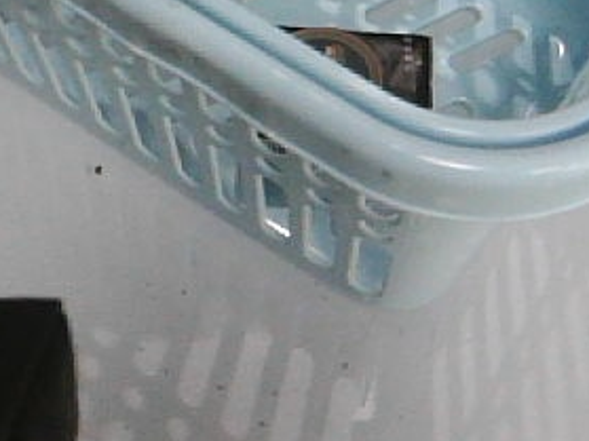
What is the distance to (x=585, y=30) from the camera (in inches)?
17.32

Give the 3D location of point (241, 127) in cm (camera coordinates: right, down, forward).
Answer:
(-1.6, -2.8, 31.0)

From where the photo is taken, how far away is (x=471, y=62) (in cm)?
44.3

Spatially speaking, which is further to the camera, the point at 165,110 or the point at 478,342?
the point at 478,342

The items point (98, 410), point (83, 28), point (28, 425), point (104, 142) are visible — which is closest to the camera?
point (28, 425)

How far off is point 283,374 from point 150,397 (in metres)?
0.048

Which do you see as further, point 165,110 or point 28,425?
point 165,110

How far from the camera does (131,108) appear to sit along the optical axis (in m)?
0.367

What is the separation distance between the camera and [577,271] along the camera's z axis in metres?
0.415

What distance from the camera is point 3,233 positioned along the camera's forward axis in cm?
41.0

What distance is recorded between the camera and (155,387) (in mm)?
389

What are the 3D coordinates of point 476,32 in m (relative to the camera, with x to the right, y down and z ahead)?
(0.080, -0.082, 0.450)

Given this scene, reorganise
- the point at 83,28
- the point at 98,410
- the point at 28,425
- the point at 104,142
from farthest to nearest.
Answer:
1. the point at 104,142
2. the point at 98,410
3. the point at 83,28
4. the point at 28,425

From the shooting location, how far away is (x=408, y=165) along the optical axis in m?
0.222

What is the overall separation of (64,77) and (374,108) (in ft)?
0.621

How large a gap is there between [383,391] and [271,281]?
2.30 inches

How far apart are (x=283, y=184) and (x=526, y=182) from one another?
0.119 metres

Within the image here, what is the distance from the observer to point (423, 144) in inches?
8.72

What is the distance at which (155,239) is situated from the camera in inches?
16.19

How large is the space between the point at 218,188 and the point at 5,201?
92mm

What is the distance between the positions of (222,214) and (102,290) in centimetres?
5.3

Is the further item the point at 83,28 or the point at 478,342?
the point at 478,342

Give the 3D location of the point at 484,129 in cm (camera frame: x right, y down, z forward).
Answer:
(4.1, -2.0, 22.5)
